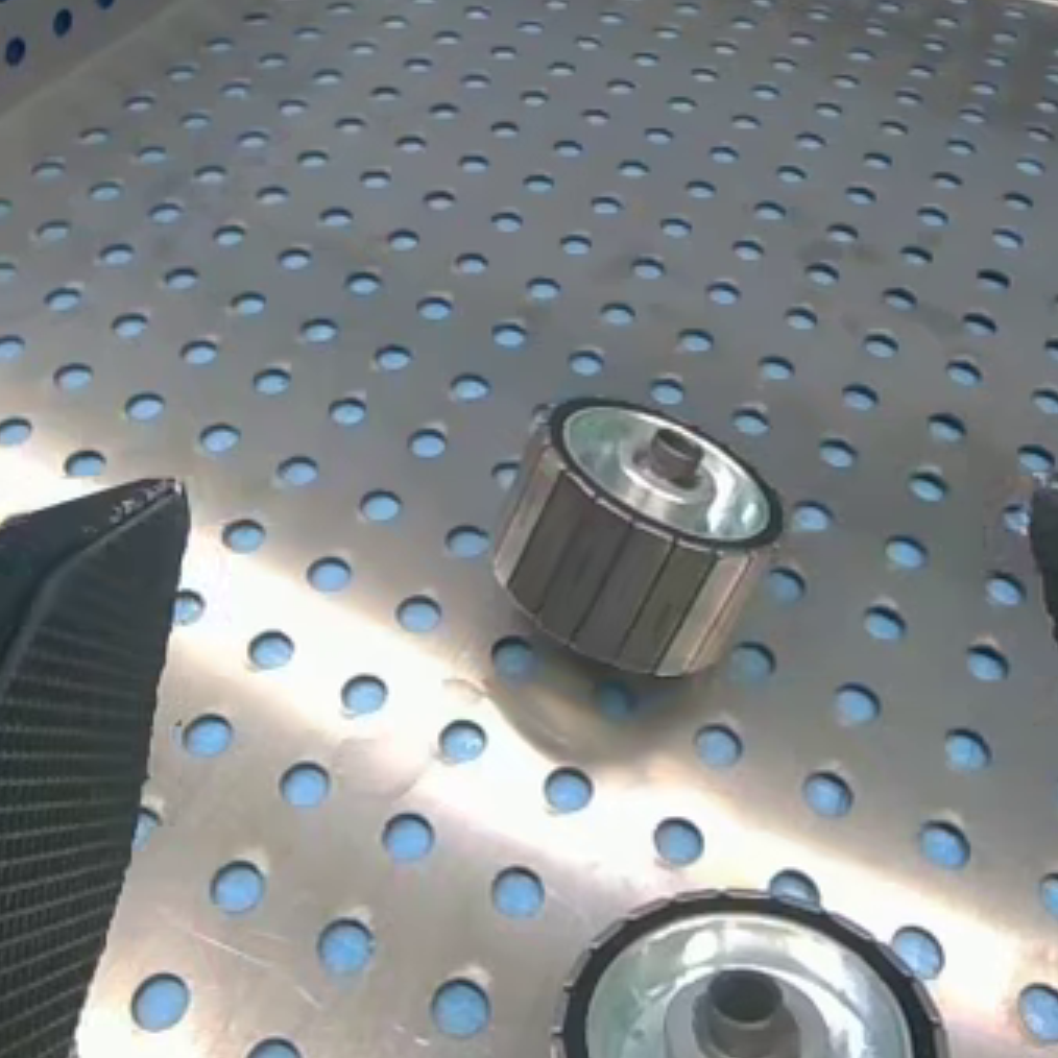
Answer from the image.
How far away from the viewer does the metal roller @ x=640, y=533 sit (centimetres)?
16.4

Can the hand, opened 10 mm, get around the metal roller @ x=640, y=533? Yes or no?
No

